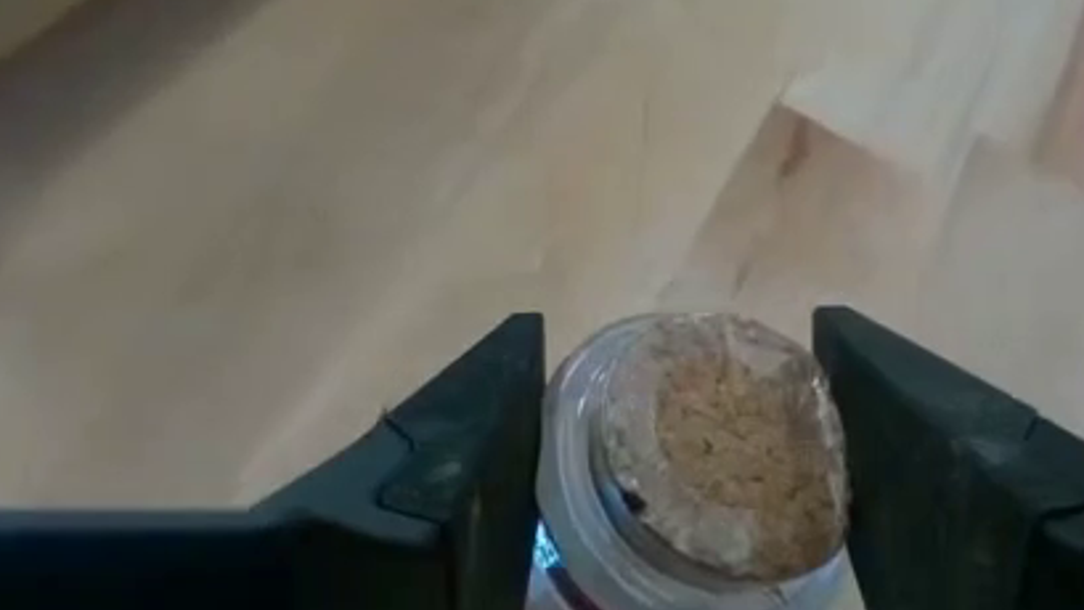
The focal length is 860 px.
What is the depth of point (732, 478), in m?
0.084
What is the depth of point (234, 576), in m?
0.035
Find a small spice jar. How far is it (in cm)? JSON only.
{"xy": [690, 478], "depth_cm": 8.4}
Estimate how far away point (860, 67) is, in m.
0.202
